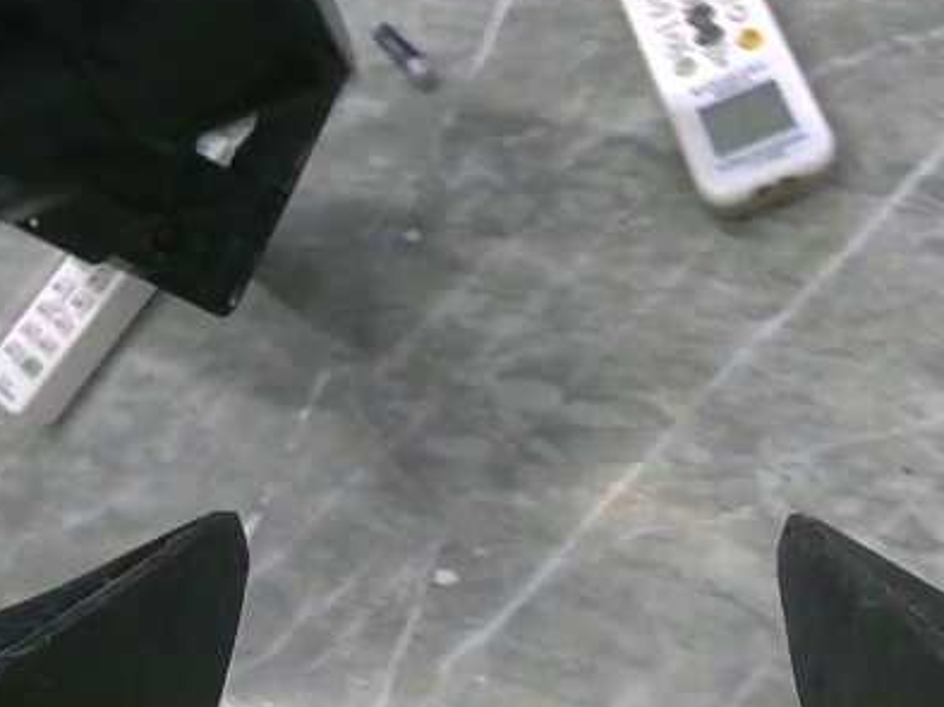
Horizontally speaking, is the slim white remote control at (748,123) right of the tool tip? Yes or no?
Yes.

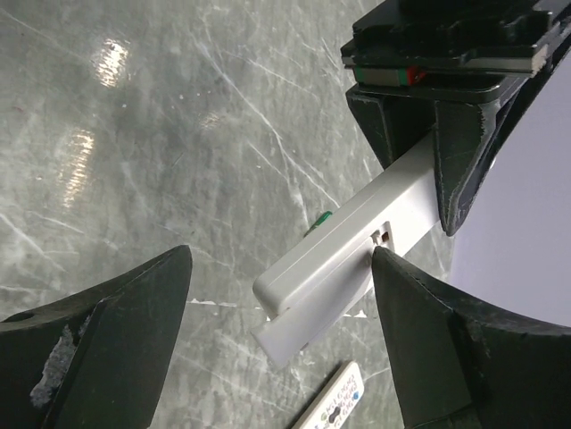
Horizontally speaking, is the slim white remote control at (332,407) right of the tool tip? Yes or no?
Yes.

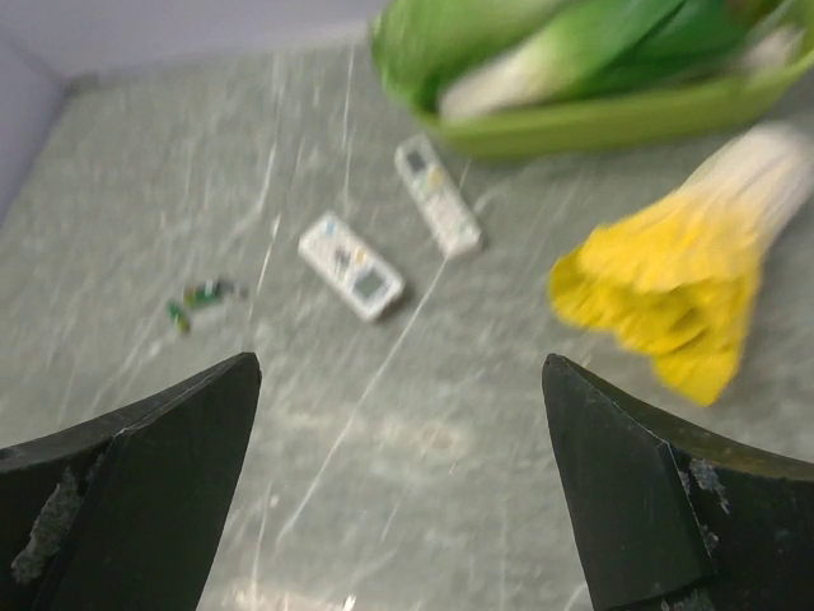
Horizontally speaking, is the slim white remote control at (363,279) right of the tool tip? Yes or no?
No.

